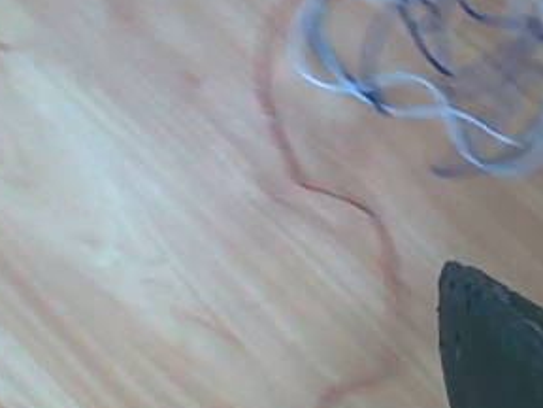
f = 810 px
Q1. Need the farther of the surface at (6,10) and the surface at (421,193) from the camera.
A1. the surface at (6,10)

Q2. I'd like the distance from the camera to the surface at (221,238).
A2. 0.361 metres

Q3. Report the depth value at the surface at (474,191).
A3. 0.325 metres

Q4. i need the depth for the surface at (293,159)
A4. 0.348 metres

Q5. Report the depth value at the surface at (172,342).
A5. 0.371 metres

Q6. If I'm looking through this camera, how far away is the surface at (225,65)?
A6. 0.355 metres

